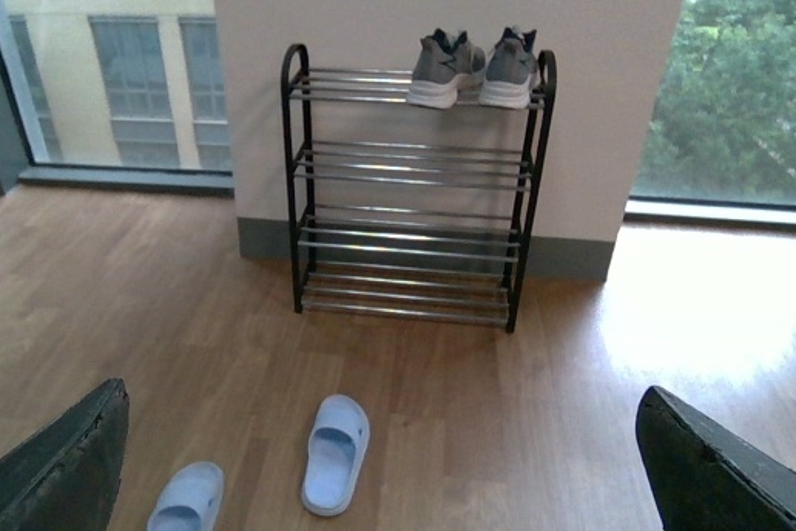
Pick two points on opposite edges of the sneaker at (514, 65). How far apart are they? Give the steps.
Actual size: about 12.0 cm
Endpoints: (504, 106), (523, 33)
Size in the image = sqrt((523 - 504)^2 + (106 - 33)^2) = 75 px
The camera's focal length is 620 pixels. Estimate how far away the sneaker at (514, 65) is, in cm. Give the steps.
Distance from the camera = focal length * actual size / size in the image = 620 * 12.0 / 75 = 99.2 cm
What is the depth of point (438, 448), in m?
0.985
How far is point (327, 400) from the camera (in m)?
1.018
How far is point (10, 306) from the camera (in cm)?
133.0
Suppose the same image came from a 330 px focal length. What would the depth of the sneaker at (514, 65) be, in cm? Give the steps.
Distance from the camera = focal length * actual size / size in the image = 330 * 12.0 / 75 = 52.8 cm
